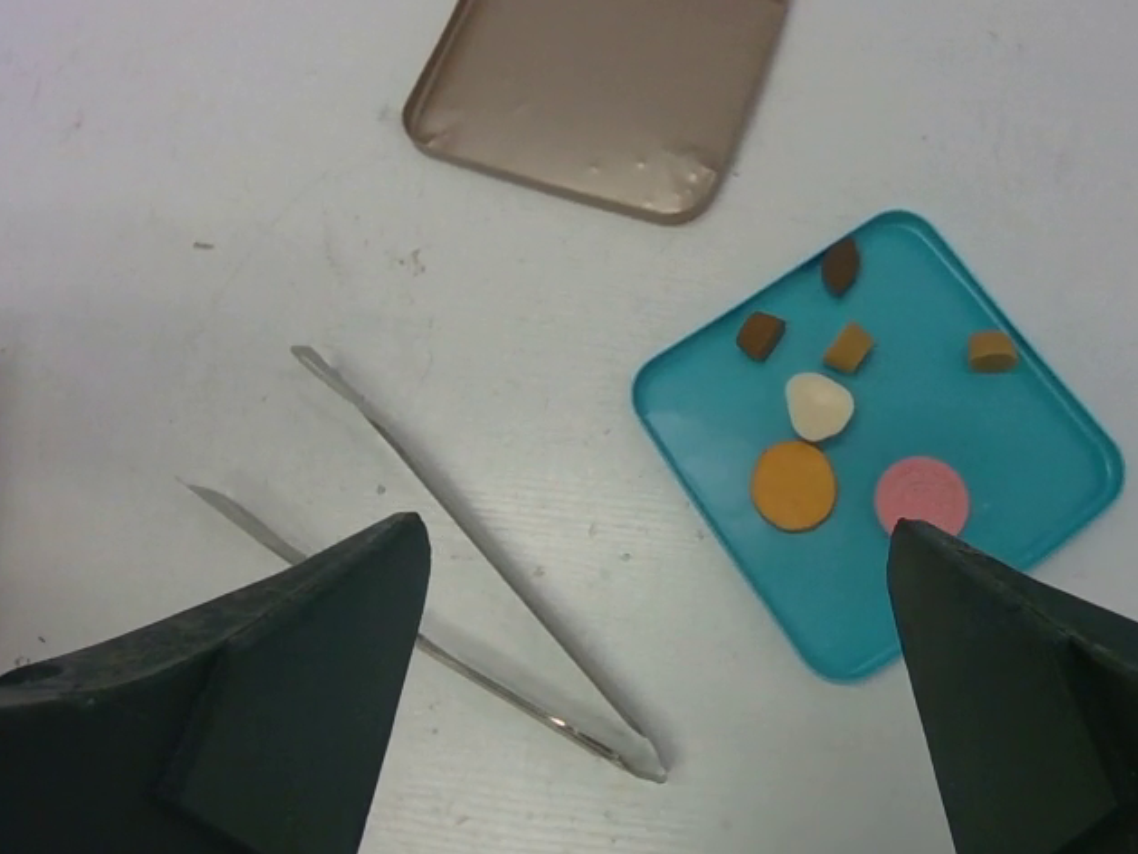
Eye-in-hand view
After a quarter turn to the left, which edge would the orange round be closer to, the bottom or top?

top

Which way should the pink cookie slide to get farther from the centre of the photo, right or left?

right

